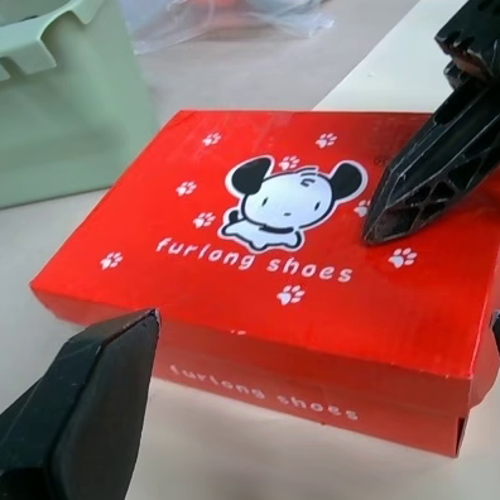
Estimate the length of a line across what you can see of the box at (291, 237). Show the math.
Actual span ≈ 15.8 cm
Edge pixels: (246, 400), (326, 113)
Span in the image = √((326 − 246)² + (400 − 113)²) = 298 px
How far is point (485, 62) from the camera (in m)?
0.164
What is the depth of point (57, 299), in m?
0.240
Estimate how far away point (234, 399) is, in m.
0.254
